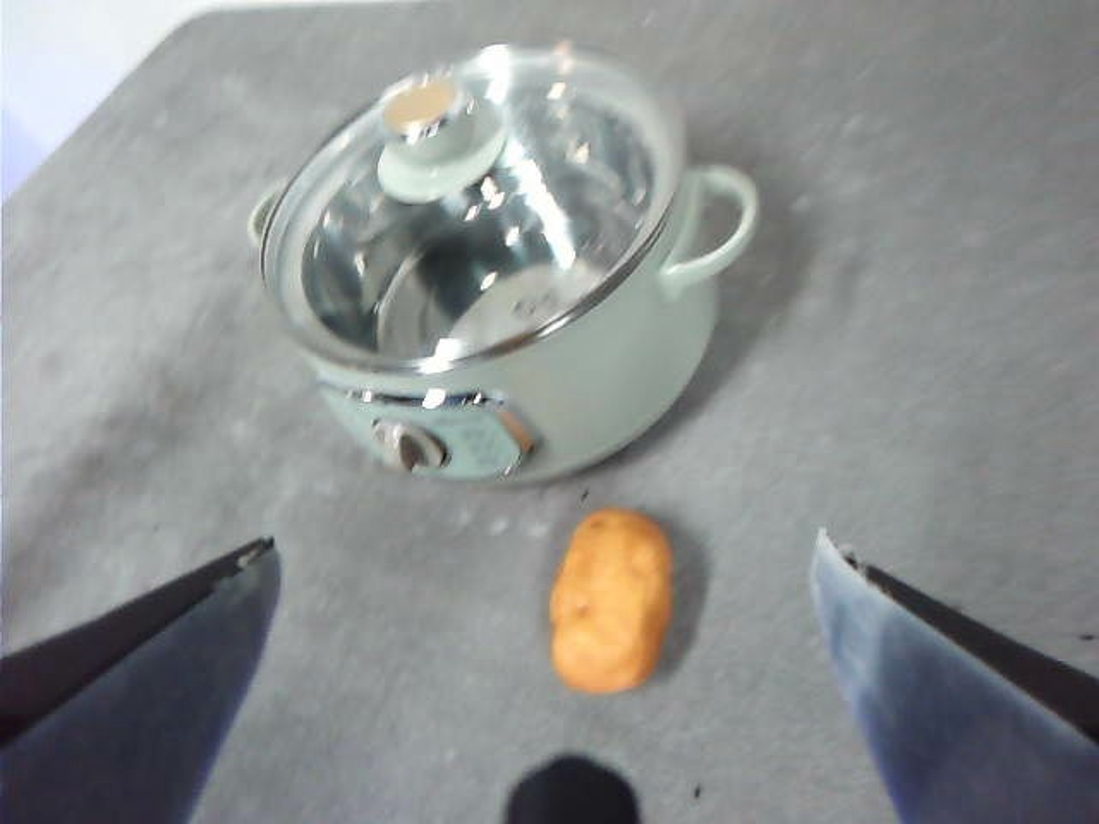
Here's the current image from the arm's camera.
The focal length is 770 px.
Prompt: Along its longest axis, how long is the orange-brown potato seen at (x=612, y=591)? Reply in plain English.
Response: I'd put the orange-brown potato seen at (x=612, y=591) at 8.8 cm.

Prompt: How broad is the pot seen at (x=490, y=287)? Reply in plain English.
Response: Close to 23.8 cm.

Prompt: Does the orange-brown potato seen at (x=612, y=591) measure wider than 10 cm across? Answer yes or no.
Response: No

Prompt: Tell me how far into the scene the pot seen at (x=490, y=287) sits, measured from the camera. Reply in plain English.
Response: Somewhere near 53.2 cm.

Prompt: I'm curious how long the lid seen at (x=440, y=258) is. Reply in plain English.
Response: Somewhere around 24.1 cm.

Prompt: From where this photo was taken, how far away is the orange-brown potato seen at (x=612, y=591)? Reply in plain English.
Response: Roughly 36.2 cm.

